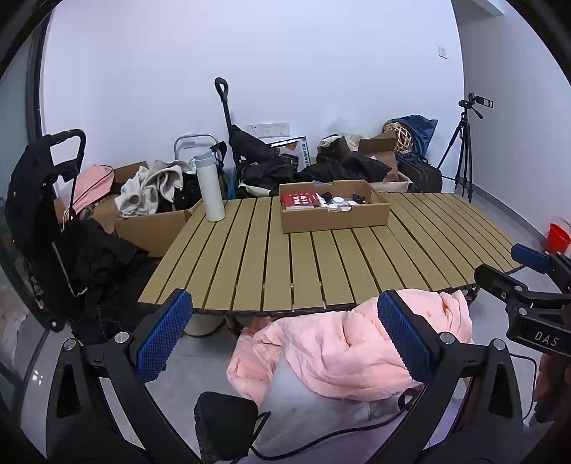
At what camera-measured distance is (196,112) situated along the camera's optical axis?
1.070 metres

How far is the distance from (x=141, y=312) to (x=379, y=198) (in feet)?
2.778

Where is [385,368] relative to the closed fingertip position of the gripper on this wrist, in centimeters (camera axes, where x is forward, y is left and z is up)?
(6.4, -11.7, -12.7)

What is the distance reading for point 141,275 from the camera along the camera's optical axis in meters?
0.686

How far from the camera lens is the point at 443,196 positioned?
2.457 feet

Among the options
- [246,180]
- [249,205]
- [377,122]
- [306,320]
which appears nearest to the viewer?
[306,320]

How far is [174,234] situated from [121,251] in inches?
8.80

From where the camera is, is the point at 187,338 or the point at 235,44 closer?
the point at 187,338

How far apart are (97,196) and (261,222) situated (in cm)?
105.6

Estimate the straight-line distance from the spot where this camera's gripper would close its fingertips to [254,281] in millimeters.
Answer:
324

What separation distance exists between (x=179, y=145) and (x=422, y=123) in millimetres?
1440

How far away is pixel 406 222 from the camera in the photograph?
23.46 inches

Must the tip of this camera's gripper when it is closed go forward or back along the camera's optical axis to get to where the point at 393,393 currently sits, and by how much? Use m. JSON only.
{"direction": "forward", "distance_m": 0.044}

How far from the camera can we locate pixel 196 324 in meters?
0.784

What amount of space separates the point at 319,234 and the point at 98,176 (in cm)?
130.4

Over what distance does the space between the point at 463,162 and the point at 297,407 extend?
1592mm

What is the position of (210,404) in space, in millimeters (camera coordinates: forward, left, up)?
(208, 95, -231)

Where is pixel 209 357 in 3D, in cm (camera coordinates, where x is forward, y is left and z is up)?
(73.5, 29.6, -52.0)

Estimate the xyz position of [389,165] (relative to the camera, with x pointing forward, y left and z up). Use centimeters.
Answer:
(91.4, -49.7, 29.2)

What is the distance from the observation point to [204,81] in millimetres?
988

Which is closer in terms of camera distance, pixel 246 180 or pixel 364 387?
pixel 364 387

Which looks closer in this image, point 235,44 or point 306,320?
point 306,320

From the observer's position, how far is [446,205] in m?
0.683

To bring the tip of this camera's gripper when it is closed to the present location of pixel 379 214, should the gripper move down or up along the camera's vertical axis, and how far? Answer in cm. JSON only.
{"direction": "up", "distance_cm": 7.1}

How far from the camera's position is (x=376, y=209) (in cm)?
55.8

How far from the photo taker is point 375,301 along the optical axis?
32.0 centimetres

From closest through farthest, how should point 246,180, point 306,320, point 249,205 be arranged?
1. point 306,320
2. point 249,205
3. point 246,180
